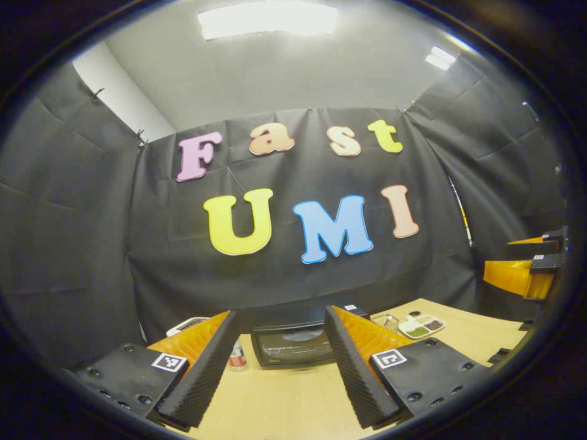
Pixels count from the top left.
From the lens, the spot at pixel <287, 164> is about 76.1 centimetres away.
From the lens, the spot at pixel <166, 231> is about 71.4 centimetres away.
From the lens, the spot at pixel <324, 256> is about 66.1 centimetres away.
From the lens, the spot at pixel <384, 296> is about 61.7 centimetres away.
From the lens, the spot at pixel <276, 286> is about 64.4 centimetres away.
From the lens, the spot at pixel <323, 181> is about 73.4 centimetres away.
